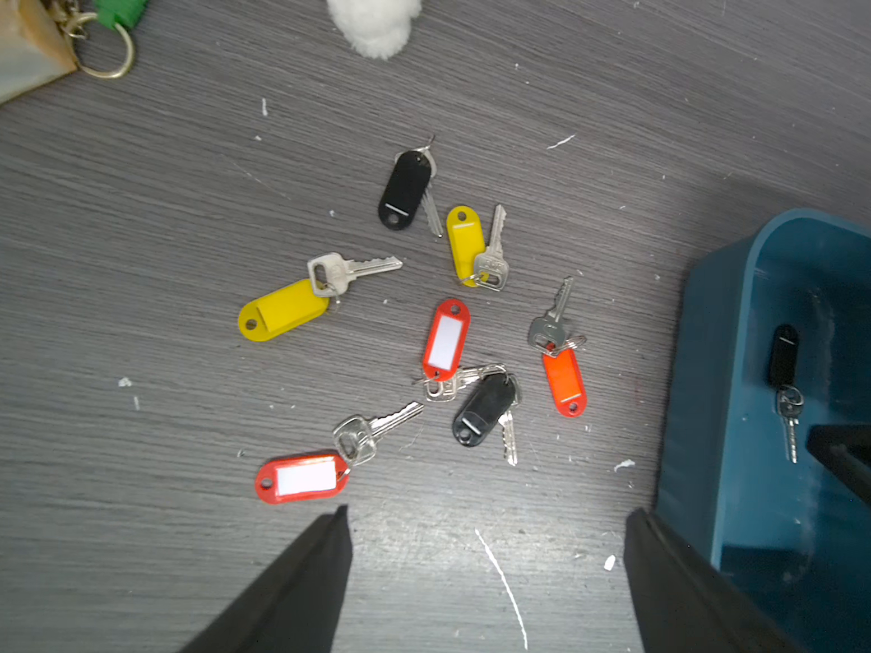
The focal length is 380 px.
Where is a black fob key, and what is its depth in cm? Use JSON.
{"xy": [491, 400], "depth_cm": 23.4}
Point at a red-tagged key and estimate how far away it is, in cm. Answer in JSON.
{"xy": [443, 356], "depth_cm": 23.1}
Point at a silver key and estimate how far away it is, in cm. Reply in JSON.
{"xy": [334, 272], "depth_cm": 22.1}
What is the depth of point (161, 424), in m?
0.200
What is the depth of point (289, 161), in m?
0.223
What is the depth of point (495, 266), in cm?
24.4
